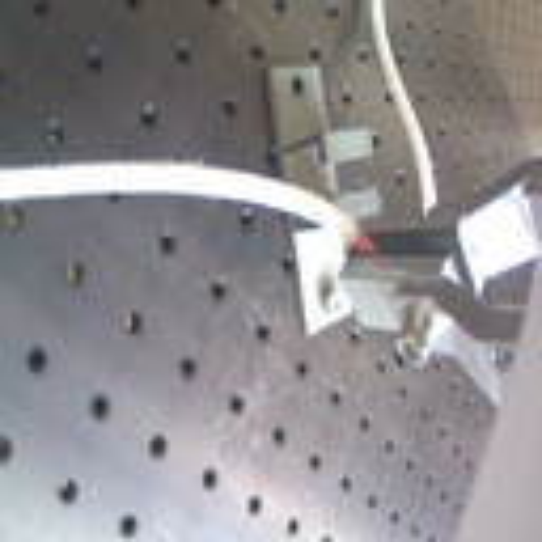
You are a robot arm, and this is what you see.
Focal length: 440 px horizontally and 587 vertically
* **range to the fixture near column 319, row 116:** 19.5 centimetres
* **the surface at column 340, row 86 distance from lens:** 20.8 centimetres
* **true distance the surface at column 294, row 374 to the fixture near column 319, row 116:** 8.6 centimetres
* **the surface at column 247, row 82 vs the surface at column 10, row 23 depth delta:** 5.5 centimetres
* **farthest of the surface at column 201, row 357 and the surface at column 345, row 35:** the surface at column 345, row 35
